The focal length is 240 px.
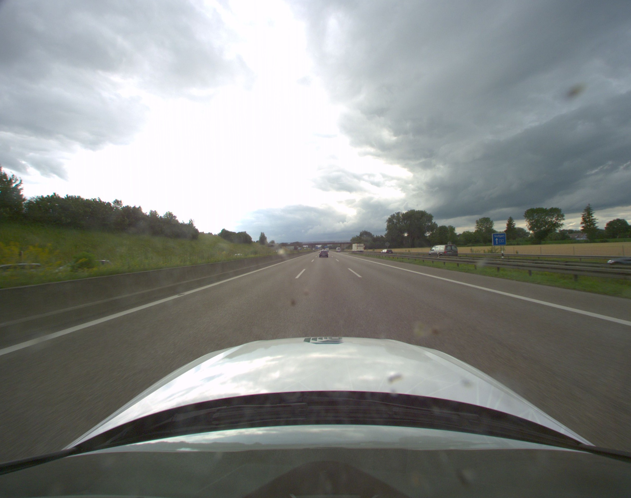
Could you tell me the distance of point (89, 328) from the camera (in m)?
4.89

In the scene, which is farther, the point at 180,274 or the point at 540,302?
the point at 180,274

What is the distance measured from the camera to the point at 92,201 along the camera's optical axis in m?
44.6

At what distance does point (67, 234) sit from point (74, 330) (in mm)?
46591

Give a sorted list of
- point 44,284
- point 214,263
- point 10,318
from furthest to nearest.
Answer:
point 214,263, point 44,284, point 10,318

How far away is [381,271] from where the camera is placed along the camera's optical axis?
16.4 m

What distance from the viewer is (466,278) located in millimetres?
11791

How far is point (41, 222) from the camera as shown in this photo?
3498 cm

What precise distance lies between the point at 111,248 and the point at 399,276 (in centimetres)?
4794

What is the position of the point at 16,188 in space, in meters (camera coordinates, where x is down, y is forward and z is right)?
(-8.49, 34.23, -44.02)

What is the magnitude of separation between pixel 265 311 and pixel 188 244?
69.7m

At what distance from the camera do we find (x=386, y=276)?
13052 millimetres

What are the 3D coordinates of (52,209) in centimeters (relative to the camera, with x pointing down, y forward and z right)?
(-583, 3651, -4136)

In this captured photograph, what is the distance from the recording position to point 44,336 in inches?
178

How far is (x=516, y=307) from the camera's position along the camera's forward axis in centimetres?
597

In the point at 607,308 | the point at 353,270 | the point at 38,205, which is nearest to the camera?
the point at 607,308

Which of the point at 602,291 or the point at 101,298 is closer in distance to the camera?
the point at 101,298

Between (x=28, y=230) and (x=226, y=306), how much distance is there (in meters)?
44.9

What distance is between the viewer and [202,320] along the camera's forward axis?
535 cm

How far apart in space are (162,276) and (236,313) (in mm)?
4678

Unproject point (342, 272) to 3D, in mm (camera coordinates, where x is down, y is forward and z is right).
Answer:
(1635, 15927, 1536)

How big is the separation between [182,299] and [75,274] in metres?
3.19

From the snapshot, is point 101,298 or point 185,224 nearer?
point 101,298
